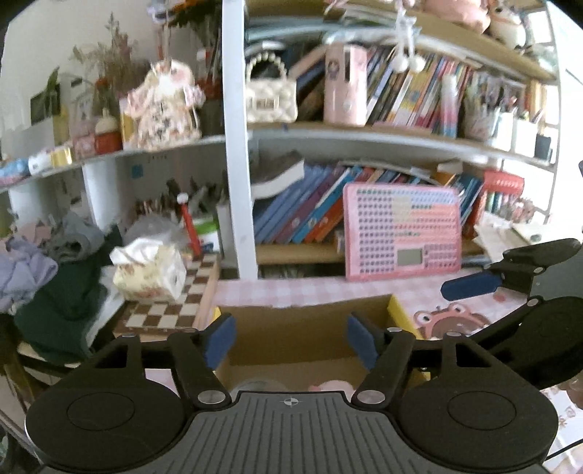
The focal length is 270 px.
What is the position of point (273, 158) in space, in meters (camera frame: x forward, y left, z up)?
(0.760, 0.055, 0.271)

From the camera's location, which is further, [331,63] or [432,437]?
[331,63]

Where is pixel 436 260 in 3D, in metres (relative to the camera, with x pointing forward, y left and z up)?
(0.601, -0.353, -0.021)

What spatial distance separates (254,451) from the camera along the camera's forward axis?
1.67 inches

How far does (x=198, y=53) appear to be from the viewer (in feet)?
1.60

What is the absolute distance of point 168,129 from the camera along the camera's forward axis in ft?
1.46

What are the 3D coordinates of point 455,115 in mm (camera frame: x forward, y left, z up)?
(506, -390, 325)

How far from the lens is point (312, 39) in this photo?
426mm

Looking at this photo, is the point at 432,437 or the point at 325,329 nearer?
the point at 432,437

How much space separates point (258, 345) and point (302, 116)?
45.2cm

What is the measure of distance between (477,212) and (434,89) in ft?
1.22

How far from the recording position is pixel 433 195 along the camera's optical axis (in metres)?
0.59

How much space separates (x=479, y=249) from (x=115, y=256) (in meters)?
0.87

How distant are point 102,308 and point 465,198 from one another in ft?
2.99

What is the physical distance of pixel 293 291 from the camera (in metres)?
0.56

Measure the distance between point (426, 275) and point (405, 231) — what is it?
123mm

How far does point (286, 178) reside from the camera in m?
0.56

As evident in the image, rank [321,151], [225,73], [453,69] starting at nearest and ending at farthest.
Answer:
[225,73], [453,69], [321,151]

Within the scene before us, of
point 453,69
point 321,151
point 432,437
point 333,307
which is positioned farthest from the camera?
point 321,151

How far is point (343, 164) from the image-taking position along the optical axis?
60.2cm

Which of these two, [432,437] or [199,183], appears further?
[199,183]

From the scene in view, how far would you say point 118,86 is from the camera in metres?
0.49

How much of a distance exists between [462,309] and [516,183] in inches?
21.12
